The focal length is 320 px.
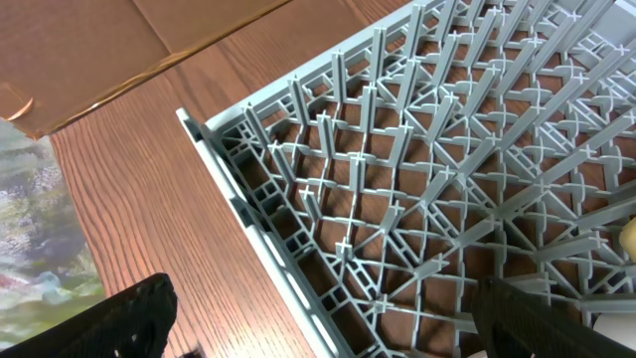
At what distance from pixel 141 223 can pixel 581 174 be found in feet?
1.62

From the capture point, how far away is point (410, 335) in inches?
11.92

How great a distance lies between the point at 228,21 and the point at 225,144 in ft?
0.66

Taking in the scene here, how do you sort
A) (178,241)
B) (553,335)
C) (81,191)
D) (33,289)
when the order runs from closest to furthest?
1. (553,335)
2. (178,241)
3. (81,191)
4. (33,289)

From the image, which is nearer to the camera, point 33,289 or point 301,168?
point 301,168

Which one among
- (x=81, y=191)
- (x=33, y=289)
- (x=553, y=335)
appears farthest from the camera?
(x=33, y=289)

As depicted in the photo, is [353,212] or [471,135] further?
[471,135]

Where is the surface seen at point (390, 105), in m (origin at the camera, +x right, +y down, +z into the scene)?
(0.084, -0.089, 0.392)

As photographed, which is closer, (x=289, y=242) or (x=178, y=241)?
(x=289, y=242)

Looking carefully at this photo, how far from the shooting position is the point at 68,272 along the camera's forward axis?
0.47 m

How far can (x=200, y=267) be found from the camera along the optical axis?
356 millimetres

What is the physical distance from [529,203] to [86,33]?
0.54m

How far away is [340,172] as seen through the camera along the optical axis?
37.1 cm

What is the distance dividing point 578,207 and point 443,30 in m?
0.26

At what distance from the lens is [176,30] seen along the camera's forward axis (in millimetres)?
436

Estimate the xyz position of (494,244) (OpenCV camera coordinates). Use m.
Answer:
(0.171, 0.063, 0.316)

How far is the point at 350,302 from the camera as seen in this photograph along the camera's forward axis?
315 mm

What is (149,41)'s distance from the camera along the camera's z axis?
42.8 centimetres

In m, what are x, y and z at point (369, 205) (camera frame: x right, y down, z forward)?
(0.053, 0.028, 0.352)

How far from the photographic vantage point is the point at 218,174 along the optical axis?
28.2cm

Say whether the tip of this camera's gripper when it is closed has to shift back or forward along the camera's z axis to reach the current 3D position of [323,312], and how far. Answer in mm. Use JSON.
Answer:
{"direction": "forward", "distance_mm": 203}

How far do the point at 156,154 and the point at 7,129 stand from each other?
0.693 feet

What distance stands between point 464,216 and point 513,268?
67mm

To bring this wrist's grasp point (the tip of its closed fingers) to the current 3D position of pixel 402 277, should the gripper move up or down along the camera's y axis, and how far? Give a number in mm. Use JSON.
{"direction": "down", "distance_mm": 64}

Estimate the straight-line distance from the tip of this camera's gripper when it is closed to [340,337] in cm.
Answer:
22.9

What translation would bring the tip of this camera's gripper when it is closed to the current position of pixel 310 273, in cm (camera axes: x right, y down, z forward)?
(-0.9, 6.2, 23.4)

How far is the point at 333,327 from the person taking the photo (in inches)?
11.67
